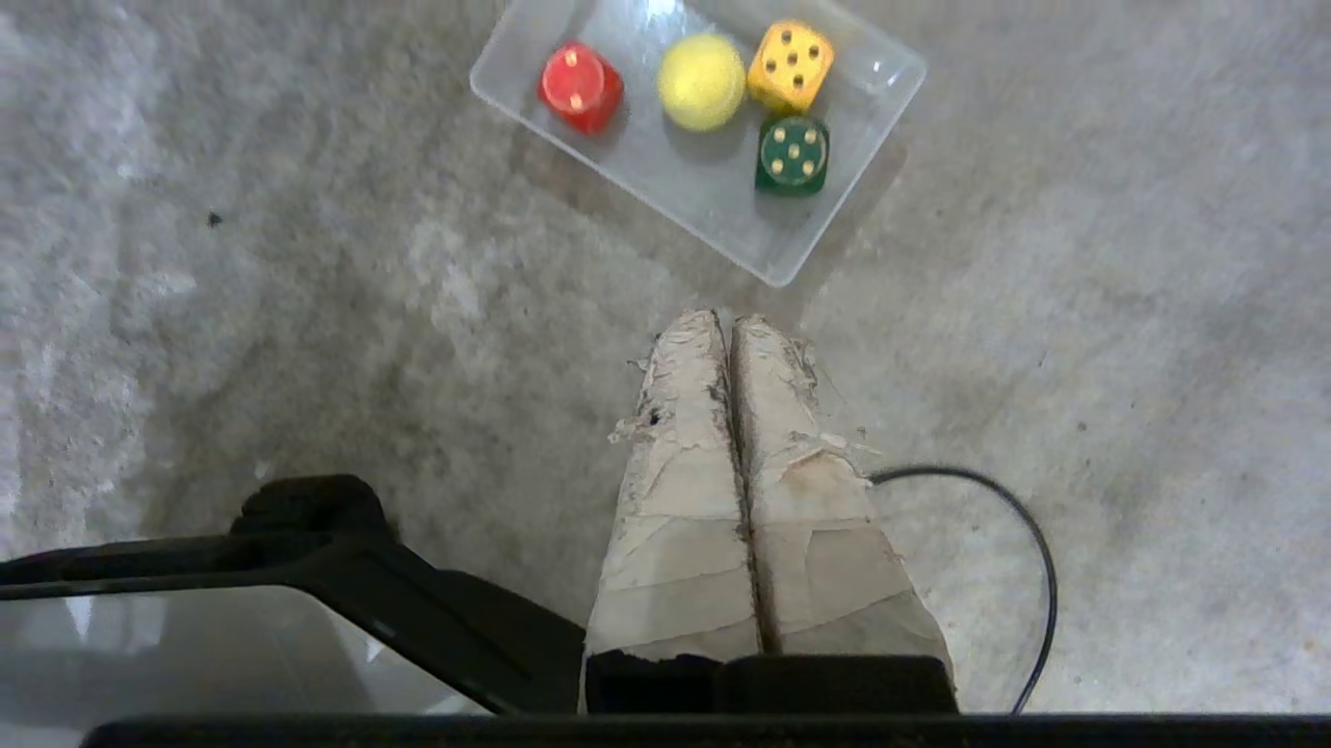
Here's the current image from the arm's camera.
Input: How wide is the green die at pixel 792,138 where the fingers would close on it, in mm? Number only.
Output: 50
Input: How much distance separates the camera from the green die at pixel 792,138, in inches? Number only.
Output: 18.7
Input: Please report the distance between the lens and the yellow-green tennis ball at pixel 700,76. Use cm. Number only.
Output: 47.1
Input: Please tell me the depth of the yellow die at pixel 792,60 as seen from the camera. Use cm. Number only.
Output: 47.3
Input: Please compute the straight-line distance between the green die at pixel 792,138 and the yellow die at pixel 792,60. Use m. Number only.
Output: 0.055
